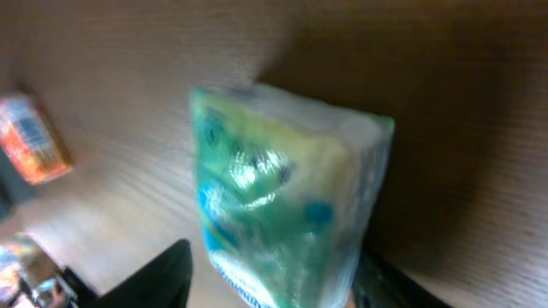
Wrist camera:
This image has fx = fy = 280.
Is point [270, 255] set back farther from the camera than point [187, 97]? no
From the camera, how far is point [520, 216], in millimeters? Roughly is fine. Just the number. 66
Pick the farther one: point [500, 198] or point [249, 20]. point [249, 20]
